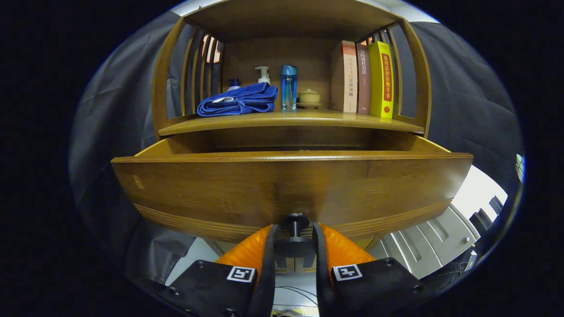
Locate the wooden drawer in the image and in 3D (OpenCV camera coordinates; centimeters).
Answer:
[288,188], at (0.5, 2.7, 12.4)

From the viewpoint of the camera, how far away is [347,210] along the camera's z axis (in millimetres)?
135

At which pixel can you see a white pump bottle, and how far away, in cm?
(263, 75), 50.0 cm

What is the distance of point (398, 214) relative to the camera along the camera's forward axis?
0.139 m

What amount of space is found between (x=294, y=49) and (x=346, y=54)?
9.70 inches

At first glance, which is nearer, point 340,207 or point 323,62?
point 340,207

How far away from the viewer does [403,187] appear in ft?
0.402

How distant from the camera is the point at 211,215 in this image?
14.3 cm

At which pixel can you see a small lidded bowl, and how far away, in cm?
(310, 96), 47.6 cm

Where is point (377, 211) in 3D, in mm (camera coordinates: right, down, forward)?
(101, 64, 136)

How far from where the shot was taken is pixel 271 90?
0.401 meters

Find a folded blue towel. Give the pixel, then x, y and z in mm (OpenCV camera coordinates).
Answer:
[238, 101], at (-98, -145, 320)

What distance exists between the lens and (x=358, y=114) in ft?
1.223

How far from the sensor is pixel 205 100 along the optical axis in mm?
346

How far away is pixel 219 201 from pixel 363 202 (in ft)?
0.448

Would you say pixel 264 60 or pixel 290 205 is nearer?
pixel 290 205

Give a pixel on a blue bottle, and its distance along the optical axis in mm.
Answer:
[288, 87], 496 mm

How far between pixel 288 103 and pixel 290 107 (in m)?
0.020

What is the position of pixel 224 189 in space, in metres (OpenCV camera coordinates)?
(-0.050, 0.030, 0.127)

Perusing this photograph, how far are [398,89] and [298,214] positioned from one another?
424 millimetres

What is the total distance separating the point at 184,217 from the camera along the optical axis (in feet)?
0.490

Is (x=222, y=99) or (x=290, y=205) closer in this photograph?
(x=290, y=205)
